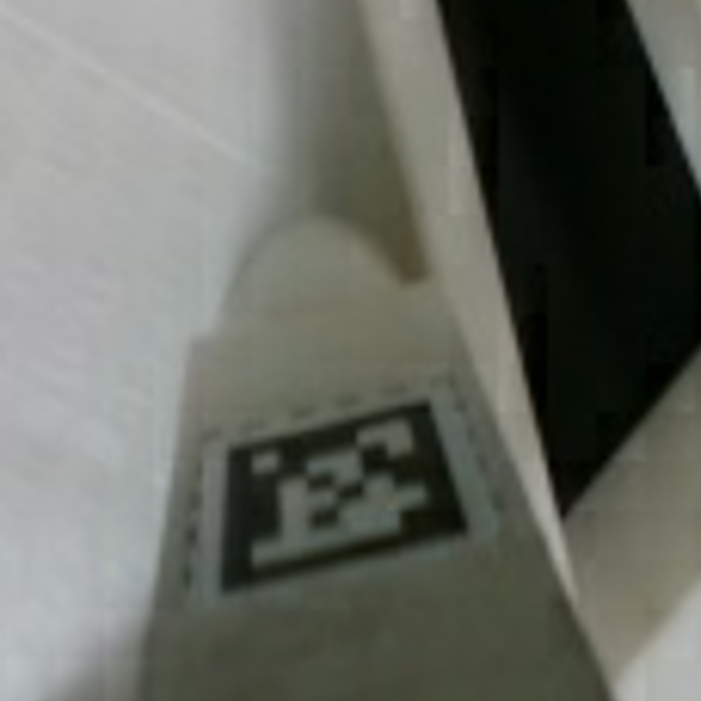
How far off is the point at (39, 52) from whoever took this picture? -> about 13.7 cm
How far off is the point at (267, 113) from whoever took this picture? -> about 14.0 cm
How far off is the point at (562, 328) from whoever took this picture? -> about 14.6 cm
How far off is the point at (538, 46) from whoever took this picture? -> about 14.0 cm
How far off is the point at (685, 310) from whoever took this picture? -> about 14.7 cm
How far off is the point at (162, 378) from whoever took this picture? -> about 14.5 cm
